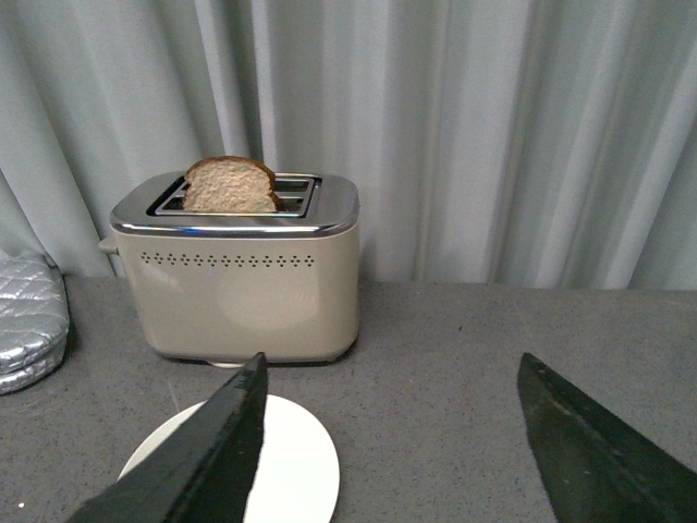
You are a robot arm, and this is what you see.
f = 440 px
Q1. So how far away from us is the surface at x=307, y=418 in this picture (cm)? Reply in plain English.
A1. It's roughly 40.9 cm from the lens.

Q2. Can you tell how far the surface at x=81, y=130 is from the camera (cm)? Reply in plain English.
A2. I'd estimate 59.2 cm.

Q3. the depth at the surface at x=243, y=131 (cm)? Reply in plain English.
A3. Depth: 57.5 cm.

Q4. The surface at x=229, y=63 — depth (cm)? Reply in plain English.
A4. Depth: 52.8 cm.

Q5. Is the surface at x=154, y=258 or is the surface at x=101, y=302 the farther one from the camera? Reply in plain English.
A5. The surface at x=101, y=302 is deeper.

